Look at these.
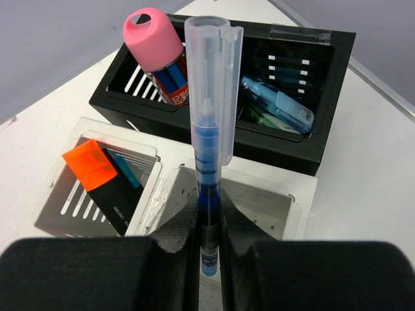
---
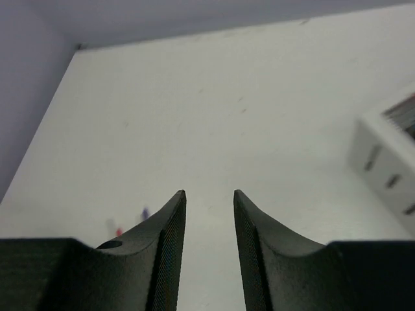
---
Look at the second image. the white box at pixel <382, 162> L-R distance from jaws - Right 176 millimetres
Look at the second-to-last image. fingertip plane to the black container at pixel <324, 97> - 58 millimetres
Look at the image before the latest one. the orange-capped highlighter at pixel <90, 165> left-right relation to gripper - Left
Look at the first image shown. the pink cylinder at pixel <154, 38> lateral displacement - Left 46 millimetres
